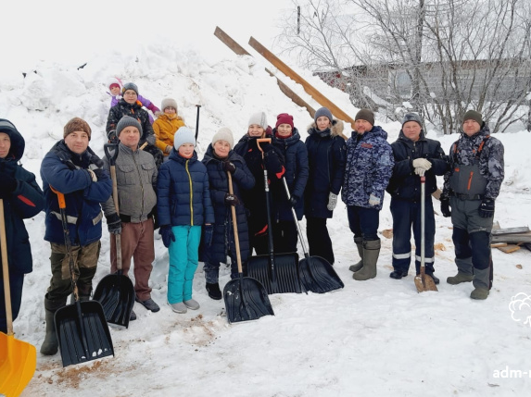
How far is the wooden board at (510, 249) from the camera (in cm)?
589.8
